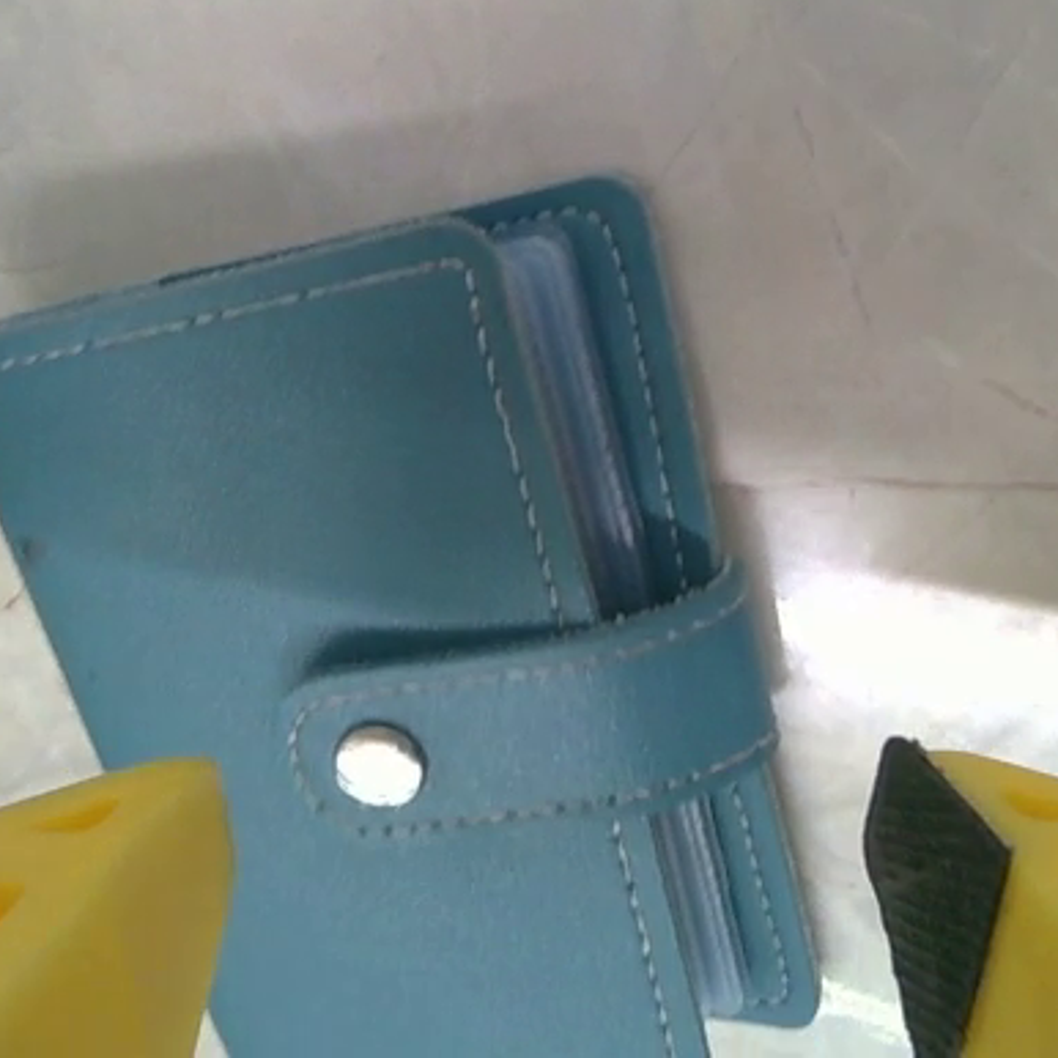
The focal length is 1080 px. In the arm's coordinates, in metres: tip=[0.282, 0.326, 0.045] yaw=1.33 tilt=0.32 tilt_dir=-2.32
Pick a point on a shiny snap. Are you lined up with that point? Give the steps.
Shiny snap: pixel (382, 768)
Where the gripper would land: (594, 720)
Offset right in the picture: about -0.022 m
Offset up in the picture: about -0.008 m
Picture right, in the arm's axes = (cos(yaw), sin(yaw)) = (cos(1.33), sin(1.33)) = (0.238, 0.971)
Picture up, in the arm's axes = (-sin(yaw), cos(yaw)) = (-0.971, 0.238)
Move = offset right * picture right + offset up * picture up = -0.022 * (0.238, 0.971) + (-0.008) * (-0.971, 0.238) = (0.003, -0.023) m
New position = tip + move = (0.282, 0.326) + (0.003, -0.023) = (0.285, 0.303) m
Length of the move = sqrt(0.003^2 + (-0.023)^2) = 0.023 m
Lined up (within 0.02 m)? 0.023 >= 0.02, so no
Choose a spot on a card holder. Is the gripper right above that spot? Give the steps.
Card holder: pixel (291, 511)
Where the gripper would land: (594, 720)
Offset right in the picture: about -0.031 m
Offset up in the picture: about 0.018 m
Picture right, in the arm's axes = (cos(yaw), sin(yaw)) = (cos(1.33), sin(1.33)) = (0.238, 0.971)
Picture up, in the arm's axes = (-sin(yaw), cos(yaw)) = (-0.971, 0.238)
Move = offset right * picture right + offset up * picture up = -0.031 * (0.238, 0.971) + 0.018 * (-0.971, 0.238) = (-0.025, -0.026) m
New position = tip + move = (0.282, 0.326) + (-0.025, -0.026) = (0.257, 0.300) m
Length of the move = sqrt((-0.025)^2 + (-0.026)^2) = 0.036 m
Lined up (within 0.02 m)? 0.036 >= 0.02, so no
